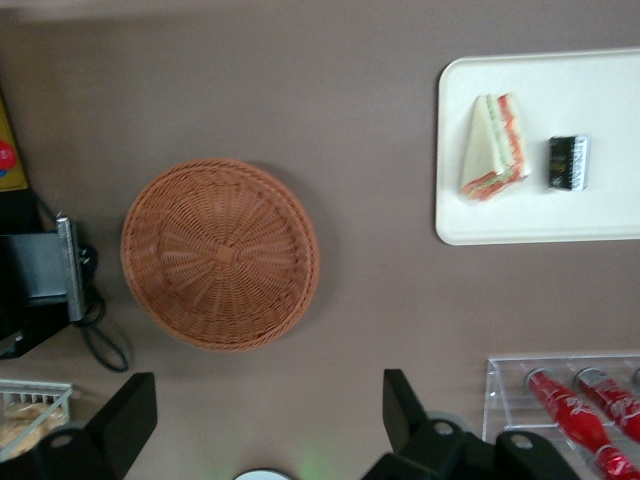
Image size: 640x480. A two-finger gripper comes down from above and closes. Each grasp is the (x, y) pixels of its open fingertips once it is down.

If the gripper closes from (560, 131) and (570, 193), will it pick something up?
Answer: Yes

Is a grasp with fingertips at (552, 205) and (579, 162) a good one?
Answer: No

